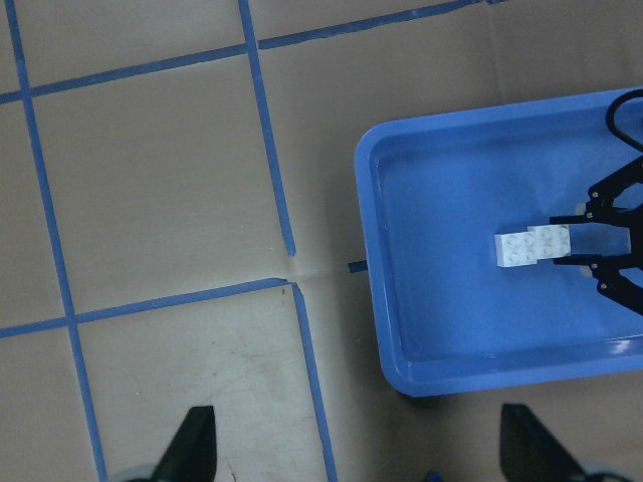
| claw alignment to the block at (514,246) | right by 6.7 inches, then up by 0.8 inches |
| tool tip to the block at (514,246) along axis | 11.6 inches |
